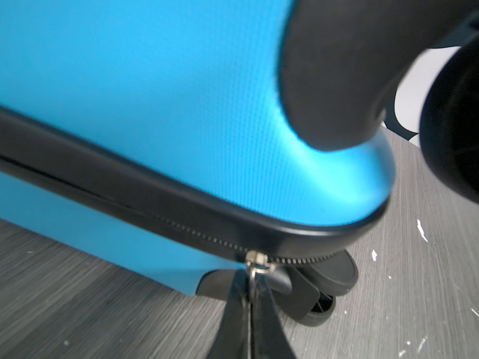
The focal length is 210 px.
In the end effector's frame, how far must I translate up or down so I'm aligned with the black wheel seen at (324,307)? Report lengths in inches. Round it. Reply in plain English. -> It's 3 inches down.
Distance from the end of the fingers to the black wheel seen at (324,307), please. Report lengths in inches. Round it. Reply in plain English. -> approx 4 inches
